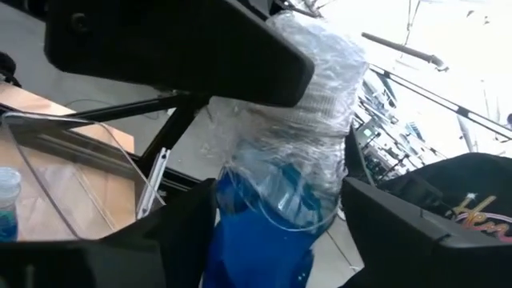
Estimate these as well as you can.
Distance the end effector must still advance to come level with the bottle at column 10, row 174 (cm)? ~10.3 cm
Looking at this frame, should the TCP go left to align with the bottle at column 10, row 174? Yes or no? Yes
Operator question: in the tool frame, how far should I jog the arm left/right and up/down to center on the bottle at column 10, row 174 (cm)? 22.5 cm to the left, 4.3 cm down
